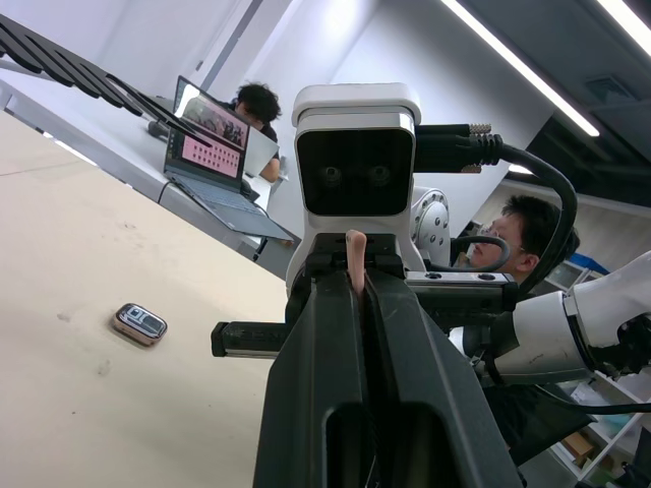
(1) what depth is the spot at pixel (381, 292) at
(in millimetres)
Solution: 78 mm.
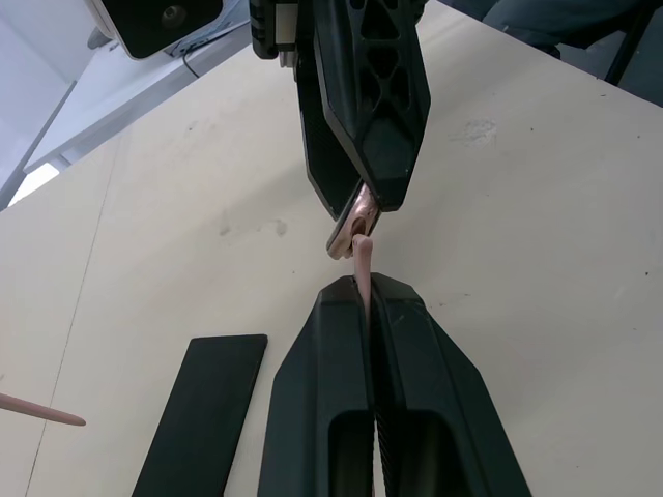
(2) what depth is the spot at pixel (186, 400) at
(in millimetres)
Solution: 210 mm.
